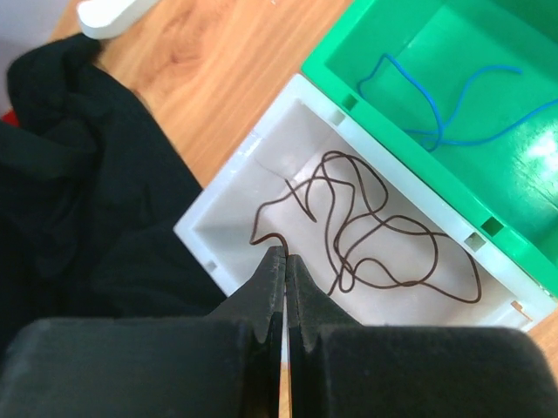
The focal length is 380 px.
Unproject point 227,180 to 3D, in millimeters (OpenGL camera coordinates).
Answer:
(-30, 16, -220)

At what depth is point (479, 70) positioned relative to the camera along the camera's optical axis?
0.232 metres

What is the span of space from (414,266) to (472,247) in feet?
0.284

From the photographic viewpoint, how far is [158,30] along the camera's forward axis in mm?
342

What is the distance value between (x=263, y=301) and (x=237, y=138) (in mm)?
232

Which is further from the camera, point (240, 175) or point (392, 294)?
point (392, 294)

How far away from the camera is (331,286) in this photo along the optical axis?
0.272m

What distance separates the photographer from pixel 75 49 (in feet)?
1.138

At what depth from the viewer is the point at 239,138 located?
0.308 metres

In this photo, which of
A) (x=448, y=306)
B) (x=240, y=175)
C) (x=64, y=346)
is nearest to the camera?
(x=64, y=346)

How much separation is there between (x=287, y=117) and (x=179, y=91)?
16.3 cm

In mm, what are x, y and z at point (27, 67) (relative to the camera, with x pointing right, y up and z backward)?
(-220, 124, -333)

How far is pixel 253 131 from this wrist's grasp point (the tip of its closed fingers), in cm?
9.1

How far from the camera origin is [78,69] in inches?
14.07

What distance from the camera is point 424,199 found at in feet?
0.570

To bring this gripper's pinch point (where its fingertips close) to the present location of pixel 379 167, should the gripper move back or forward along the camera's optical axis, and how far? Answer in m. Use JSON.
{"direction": "forward", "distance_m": 0.033}

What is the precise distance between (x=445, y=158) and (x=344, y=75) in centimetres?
8.6

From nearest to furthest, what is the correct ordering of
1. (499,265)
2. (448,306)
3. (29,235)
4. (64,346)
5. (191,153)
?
(64,346)
(499,265)
(448,306)
(191,153)
(29,235)

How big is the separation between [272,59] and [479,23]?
0.478 feet

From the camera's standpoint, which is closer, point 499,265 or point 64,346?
point 64,346

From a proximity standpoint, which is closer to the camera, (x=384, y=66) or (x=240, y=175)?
(x=240, y=175)

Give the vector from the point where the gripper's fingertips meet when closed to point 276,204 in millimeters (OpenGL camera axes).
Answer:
(-5, 24, -139)

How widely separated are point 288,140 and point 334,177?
5.7 centimetres

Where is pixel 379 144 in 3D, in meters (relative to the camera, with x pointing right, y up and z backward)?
(0.049, 0.031, -0.183)

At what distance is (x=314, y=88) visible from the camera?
197 millimetres

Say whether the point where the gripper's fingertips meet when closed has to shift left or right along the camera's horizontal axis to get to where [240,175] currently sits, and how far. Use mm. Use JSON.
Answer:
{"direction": "left", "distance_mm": 25}

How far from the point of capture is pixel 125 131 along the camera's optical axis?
34.0 centimetres
